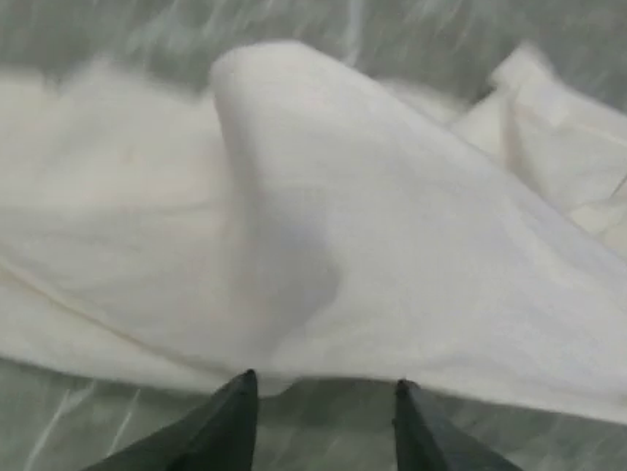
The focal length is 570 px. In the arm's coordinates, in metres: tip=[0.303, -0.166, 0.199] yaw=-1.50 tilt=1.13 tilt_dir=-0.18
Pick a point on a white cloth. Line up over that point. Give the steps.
White cloth: pixel (193, 275)
Going straight down, the gripper lands at: (185, 409)
Gap right in the image ≈ -0.004 m
Gap up in the image ≈ 0.066 m
Image right, in the arm's axes = (cos(yaw), sin(yaw)) = (cos(-1.50), sin(-1.50)) = (0.071, -0.997)
Image up, in the arm's axes = (-sin(yaw), cos(yaw)) = (0.997, 0.071)
Move = gap right · image right + gap up · image up = -0.004 · (0.071, -0.997) + 0.066 · (0.997, 0.071) = (0.066, 0.009) m
New position = tip + move = (0.303, -0.166) + (0.066, 0.009) = (0.369, -0.157) m
Length of the move = √(0.066² + 0.009²) = 0.067 m
Lined up before moving (within 0.02 m)? 0.067 ≥ 0.02, so no
